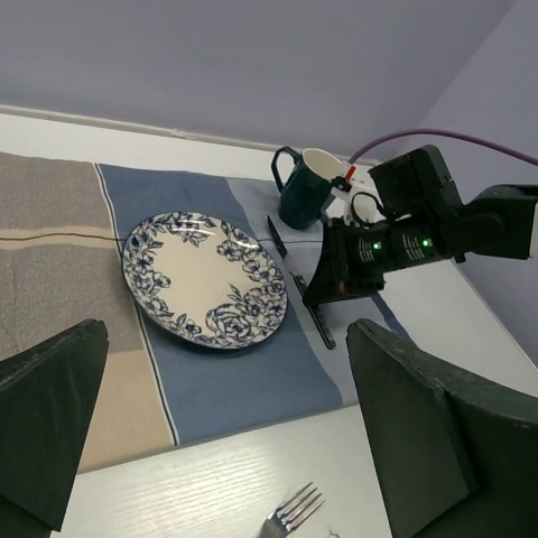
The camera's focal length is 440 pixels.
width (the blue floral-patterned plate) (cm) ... 21
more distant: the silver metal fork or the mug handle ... mug handle
